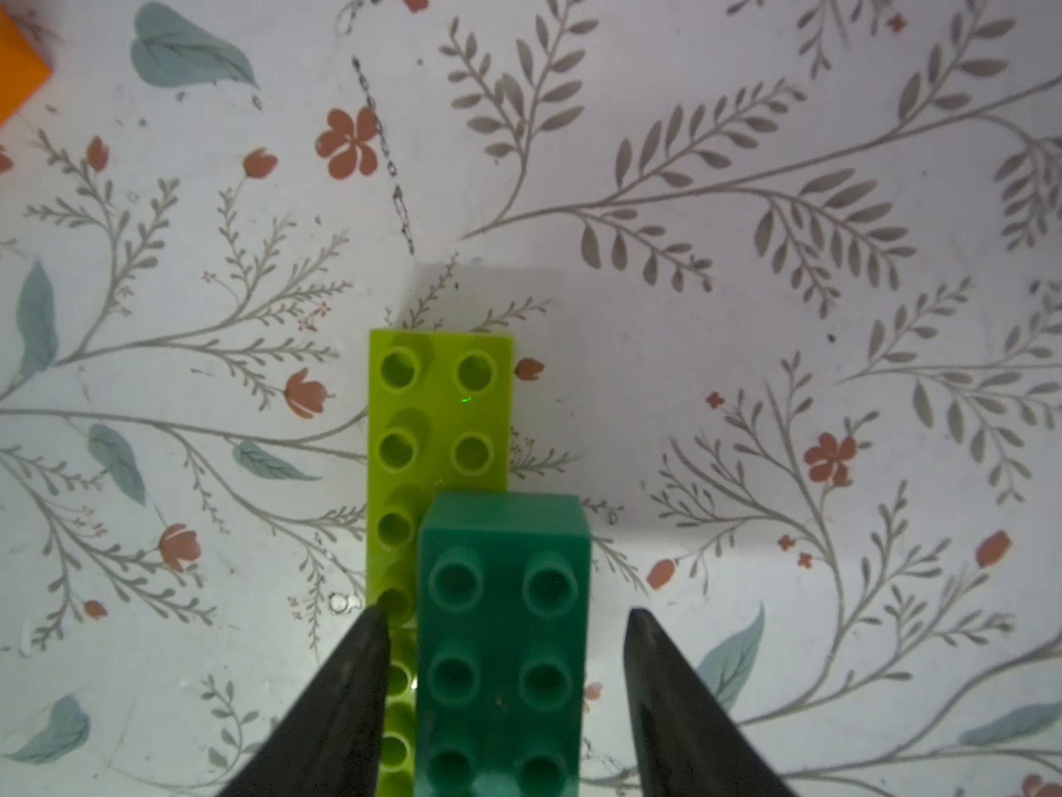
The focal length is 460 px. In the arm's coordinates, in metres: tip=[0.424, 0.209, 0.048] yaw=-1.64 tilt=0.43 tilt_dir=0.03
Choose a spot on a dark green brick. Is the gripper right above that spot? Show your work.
Dark green brick: at (504, 564)
Spot straight below the gripper: (510, 637)
Error right in the image: about -0.001 m
Error up in the image: about 0.020 m
Image right, in the arm's axes = (cos(yaw), sin(yaw)) = (cos(-1.64), sin(-1.64)) = (-0.069, -0.998)
Image up, in the arm's axes = (-sin(yaw), cos(yaw)) = (0.998, -0.069)
Move = error right * image right + error up * image up = -0.001 * (-0.069, -0.998) + 0.020 * (0.998, -0.069) = (0.020, 0.000) m
Target = tip + move = (0.424, 0.209) + (0.020, 0.000) = (0.444, 0.209) m
Length of the move = sqrt(0.020^2 + 0.000^2) = 0.02000 m
Lined up (within 0.02 m)? 0.02000 >= 0.02, so no
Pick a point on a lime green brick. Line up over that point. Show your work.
Lime green brick: at (439, 407)
Spot straight below the gripper: (510, 637)
Error right in the image: about -0.016 m
Error up in the image: about 0.044 m
Image right, in the arm's axes = (cos(yaw), sin(yaw)) = (cos(-1.64), sin(-1.64)) = (-0.069, -0.998)
Image up, in the arm's axes = (-sin(yaw), cos(yaw)) = (0.998, -0.069)
Move = error right * image right + error up * image up = -0.016 * (-0.069, -0.998) + 0.044 * (0.998, -0.069) = (0.045, 0.013) m
Target = tip + move = (0.424, 0.209) + (0.045, 0.013) = (0.469, 0.222) m
Length of the move = sqrt(0.045^2 + 0.013^2) = 0.047 m
Lined up to begin with (within 0.02 m)? 0.047 >= 0.02, so no
